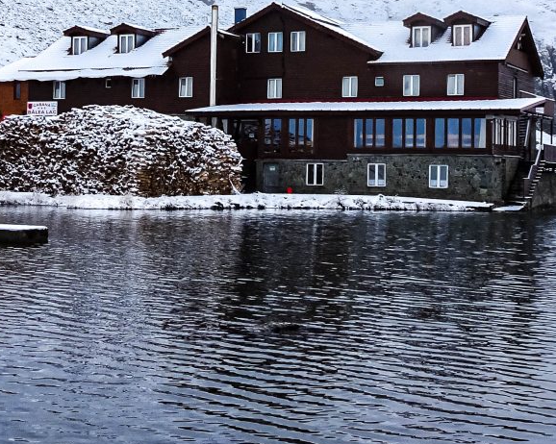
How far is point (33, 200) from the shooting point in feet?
177

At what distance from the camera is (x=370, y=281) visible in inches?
896

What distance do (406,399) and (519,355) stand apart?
3447 millimetres

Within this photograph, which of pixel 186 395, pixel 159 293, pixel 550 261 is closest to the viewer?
pixel 186 395

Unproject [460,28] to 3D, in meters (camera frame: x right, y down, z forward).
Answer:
(11.55, -12.36, 63.77)

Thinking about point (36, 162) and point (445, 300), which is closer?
point (445, 300)

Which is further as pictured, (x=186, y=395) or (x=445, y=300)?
(x=445, y=300)

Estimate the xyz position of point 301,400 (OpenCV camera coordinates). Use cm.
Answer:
(26, 206, 1170)

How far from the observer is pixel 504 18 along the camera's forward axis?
65790 millimetres

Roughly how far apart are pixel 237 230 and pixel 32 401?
26.2 metres

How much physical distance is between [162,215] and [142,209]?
5.18 m

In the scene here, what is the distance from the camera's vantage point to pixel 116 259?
25828 mm

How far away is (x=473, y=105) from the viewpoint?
60063 millimetres

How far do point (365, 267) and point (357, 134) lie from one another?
38760mm

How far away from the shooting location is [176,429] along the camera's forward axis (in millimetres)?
10315

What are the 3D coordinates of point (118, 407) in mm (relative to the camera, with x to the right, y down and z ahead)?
(-1783, 2078, 11111)

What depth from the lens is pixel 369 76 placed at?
2563 inches

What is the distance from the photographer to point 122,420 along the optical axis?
10613mm

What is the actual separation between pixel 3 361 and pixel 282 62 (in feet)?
185

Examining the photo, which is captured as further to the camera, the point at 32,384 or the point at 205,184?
the point at 205,184

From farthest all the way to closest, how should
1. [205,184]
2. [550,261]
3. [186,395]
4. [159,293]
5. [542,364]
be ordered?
[205,184] > [550,261] > [159,293] > [542,364] > [186,395]

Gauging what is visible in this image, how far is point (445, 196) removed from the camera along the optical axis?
200 ft

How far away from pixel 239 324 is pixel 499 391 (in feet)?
17.5
